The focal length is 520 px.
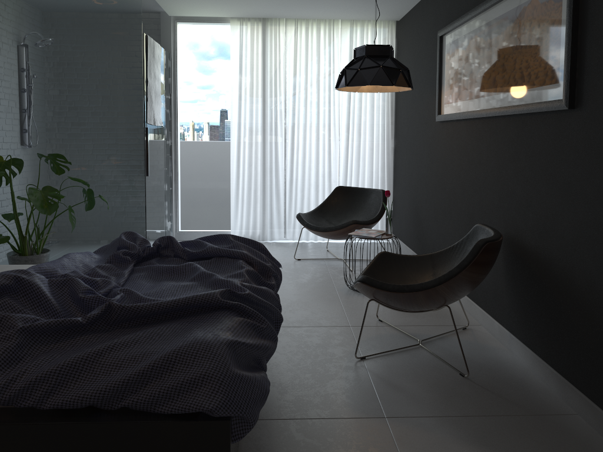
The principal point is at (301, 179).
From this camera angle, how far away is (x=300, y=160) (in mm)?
5902

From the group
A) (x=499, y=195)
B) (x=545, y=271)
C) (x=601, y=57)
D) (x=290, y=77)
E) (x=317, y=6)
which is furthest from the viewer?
(x=290, y=77)

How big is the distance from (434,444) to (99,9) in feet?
13.9

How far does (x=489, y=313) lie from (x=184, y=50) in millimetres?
4243

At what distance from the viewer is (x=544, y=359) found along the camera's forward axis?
2577mm

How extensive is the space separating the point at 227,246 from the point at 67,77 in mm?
2740

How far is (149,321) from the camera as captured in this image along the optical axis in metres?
1.95

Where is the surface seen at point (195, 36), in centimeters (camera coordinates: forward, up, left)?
(581, 160, 119)

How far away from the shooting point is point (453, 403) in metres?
2.36

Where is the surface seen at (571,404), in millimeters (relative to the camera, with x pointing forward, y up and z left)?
(2326, -1004, -1208)

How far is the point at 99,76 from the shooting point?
4.58 m

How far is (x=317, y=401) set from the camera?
237cm

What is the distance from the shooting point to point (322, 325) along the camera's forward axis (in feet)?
10.9

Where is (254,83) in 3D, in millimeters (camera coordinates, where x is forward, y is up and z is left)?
(5777, 1064, 527)

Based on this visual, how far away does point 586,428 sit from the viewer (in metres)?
2.17

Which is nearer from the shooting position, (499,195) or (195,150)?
(499,195)

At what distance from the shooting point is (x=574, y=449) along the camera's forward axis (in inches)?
79.5

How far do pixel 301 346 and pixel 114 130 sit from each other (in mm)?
2720

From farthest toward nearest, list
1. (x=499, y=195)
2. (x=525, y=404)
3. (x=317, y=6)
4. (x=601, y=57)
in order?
1. (x=317, y=6)
2. (x=499, y=195)
3. (x=525, y=404)
4. (x=601, y=57)

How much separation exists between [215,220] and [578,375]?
4.34m

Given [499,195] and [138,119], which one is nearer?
[499,195]

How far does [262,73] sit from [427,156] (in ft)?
7.09

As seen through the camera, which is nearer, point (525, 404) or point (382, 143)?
point (525, 404)
